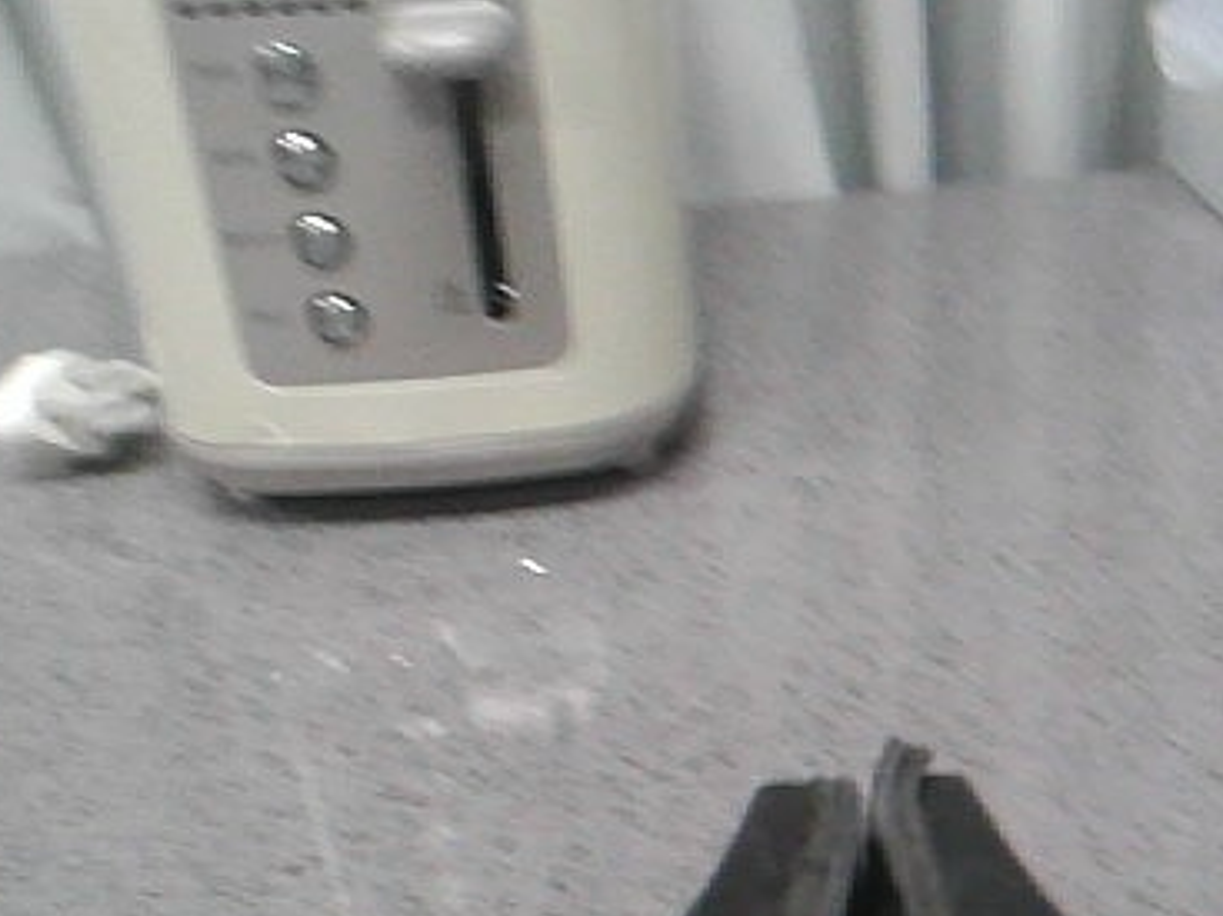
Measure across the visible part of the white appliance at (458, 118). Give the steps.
Physical size ≈ 14.3 cm
Edges: (87, 157), (668, 97)
Size in pixels = √((668 − 87)² + (157 − 97)²) = 584 px
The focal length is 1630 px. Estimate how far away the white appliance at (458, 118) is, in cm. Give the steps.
Distance = focal length × physical size ÷ size in pixels = 1630 × 14.3 ÷ 584 = 39.9 cm
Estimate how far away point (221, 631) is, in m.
0.410
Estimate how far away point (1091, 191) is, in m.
0.684
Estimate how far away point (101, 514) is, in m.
0.465
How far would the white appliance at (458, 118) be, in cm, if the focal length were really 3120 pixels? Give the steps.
Distance = focal length × physical size ÷ size in pixels = 3120 × 14.3 ÷ 584 = 76.4 cm
